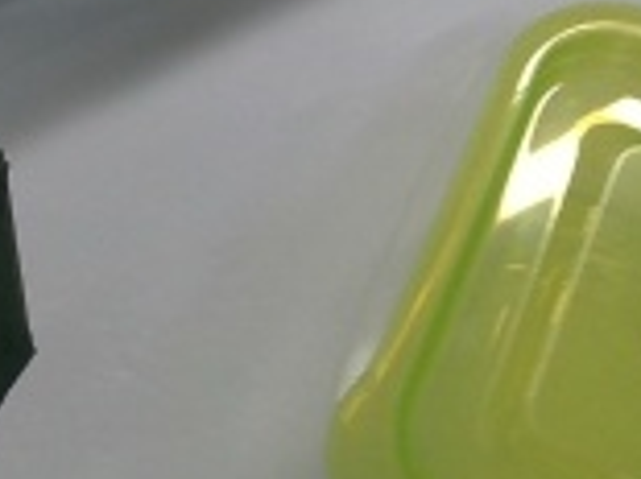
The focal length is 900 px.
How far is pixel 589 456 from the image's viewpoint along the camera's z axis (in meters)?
0.144

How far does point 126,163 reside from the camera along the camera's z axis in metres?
0.211

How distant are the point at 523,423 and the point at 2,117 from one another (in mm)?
142

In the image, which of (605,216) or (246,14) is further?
(246,14)

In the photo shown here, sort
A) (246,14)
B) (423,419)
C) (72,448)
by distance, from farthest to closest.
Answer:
(246,14), (72,448), (423,419)

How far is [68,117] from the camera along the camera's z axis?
0.215 metres

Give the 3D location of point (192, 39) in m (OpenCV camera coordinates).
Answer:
(-0.033, -0.051, 0.225)

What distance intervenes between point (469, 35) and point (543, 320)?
0.101m

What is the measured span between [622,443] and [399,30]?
0.405 ft

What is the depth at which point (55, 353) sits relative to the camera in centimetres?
19.3

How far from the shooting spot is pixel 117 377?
19.1 centimetres

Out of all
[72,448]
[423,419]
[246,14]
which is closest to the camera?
[423,419]

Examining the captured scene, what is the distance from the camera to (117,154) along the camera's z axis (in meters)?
0.212

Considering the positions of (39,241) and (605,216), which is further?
(39,241)

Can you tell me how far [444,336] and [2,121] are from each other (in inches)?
4.94

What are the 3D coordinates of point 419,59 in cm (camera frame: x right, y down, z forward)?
(2.5, -4.5, 22.6)

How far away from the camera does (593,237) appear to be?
15.9cm

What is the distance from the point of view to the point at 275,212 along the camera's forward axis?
0.682 ft

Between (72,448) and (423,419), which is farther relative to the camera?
(72,448)

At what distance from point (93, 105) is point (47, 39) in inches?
0.91

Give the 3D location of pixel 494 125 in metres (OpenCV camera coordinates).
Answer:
(0.031, -0.020, 0.162)

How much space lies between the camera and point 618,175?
164mm

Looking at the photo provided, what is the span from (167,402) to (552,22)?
10.9 centimetres
